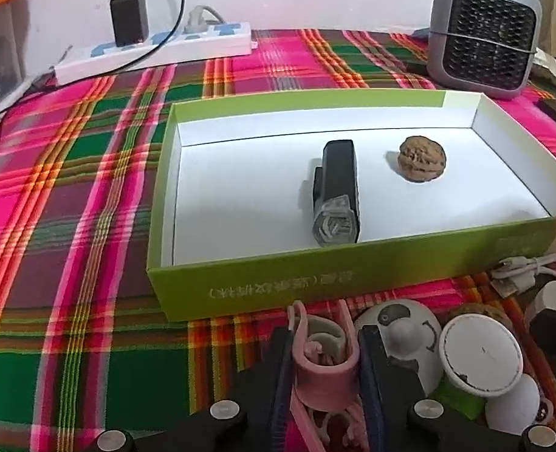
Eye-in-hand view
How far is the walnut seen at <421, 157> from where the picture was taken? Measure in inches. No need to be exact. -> 8
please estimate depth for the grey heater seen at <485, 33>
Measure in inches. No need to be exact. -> 12
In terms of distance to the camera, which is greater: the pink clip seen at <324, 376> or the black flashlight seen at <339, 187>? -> black flashlight
